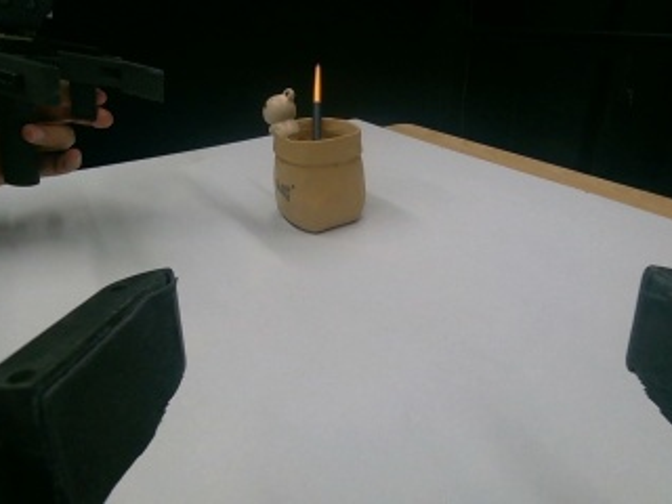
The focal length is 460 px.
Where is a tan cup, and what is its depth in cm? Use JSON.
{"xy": [318, 164], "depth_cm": 34.9}
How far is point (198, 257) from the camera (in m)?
0.346
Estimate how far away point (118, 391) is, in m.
0.068
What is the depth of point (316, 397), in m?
0.221
